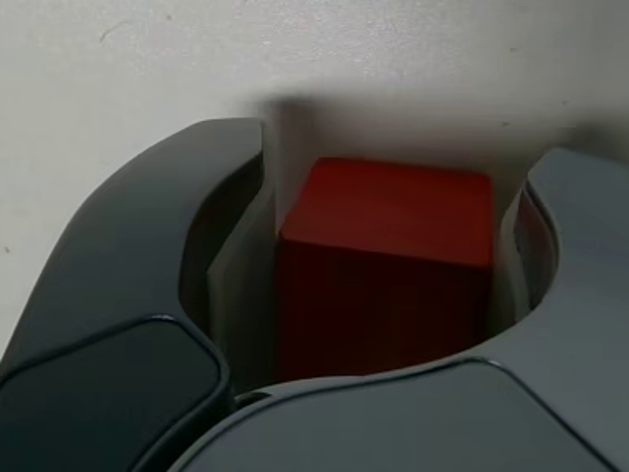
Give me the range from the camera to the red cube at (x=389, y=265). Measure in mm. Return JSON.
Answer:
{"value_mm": 115}
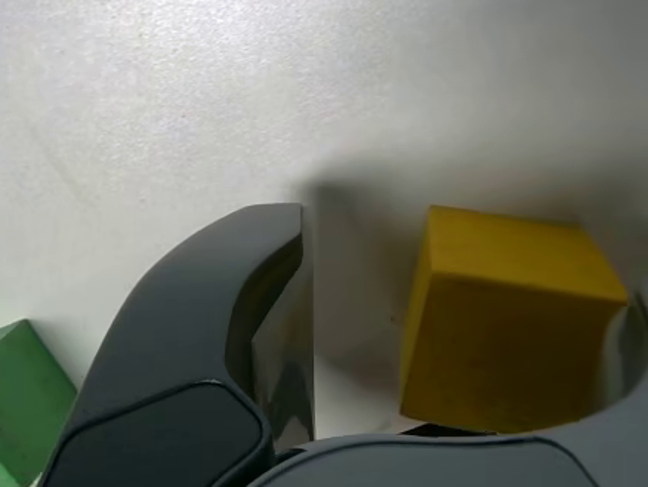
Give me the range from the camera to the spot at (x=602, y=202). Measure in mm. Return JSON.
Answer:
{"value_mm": 149}
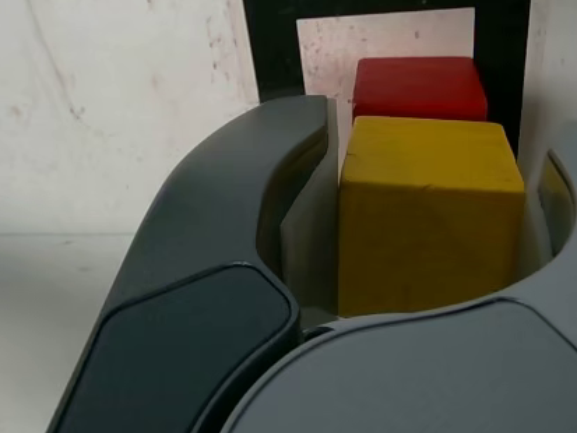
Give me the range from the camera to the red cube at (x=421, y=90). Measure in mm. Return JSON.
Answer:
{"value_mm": 163}
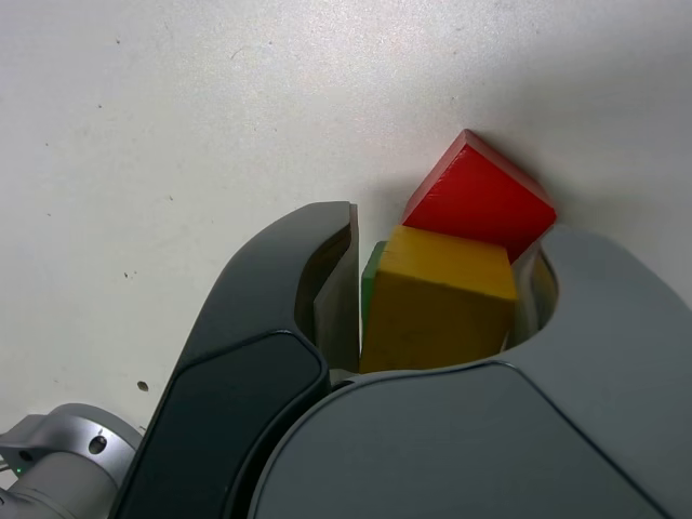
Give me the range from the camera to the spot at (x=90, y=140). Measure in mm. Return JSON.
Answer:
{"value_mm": 216}
